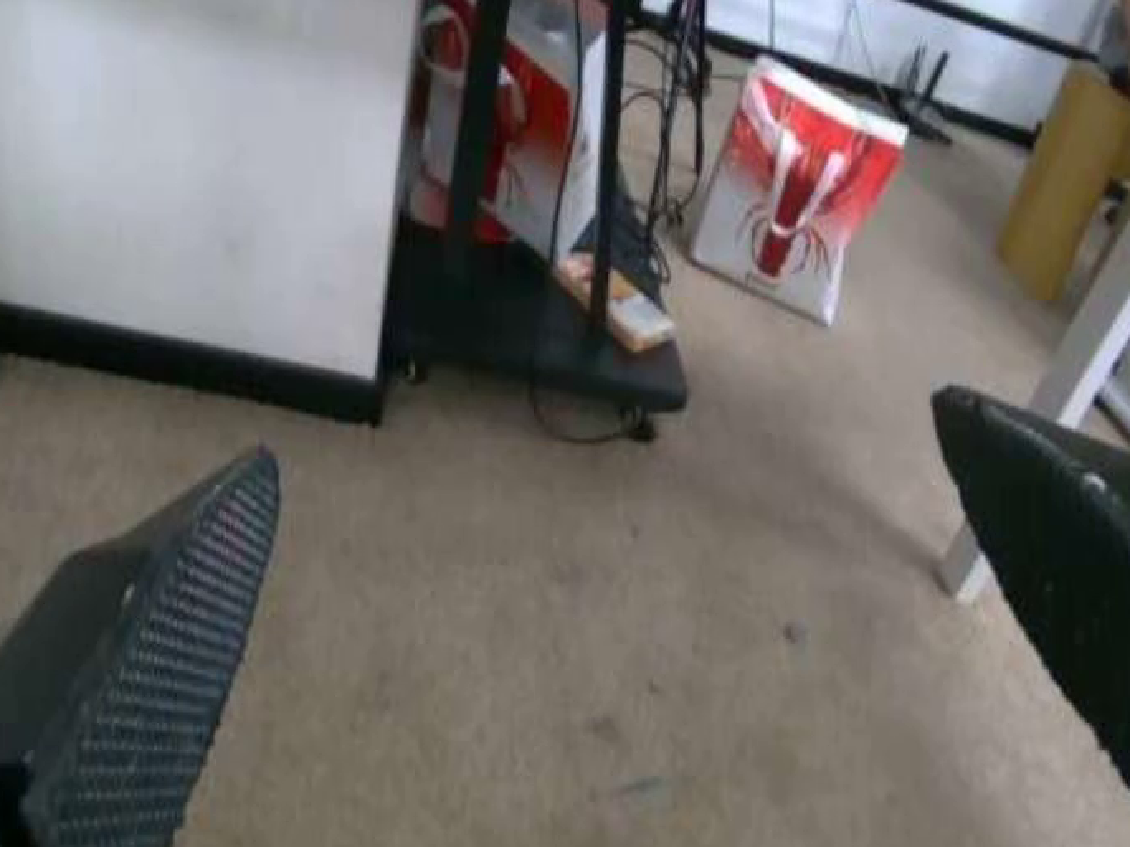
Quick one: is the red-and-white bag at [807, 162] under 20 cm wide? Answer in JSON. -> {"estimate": false}
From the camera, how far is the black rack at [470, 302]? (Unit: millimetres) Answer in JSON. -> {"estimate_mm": 1072}
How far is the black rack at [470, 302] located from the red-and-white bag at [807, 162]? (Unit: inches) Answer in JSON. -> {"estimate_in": 26.7}
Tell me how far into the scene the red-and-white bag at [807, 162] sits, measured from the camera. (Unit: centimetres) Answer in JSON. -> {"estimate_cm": 139.1}
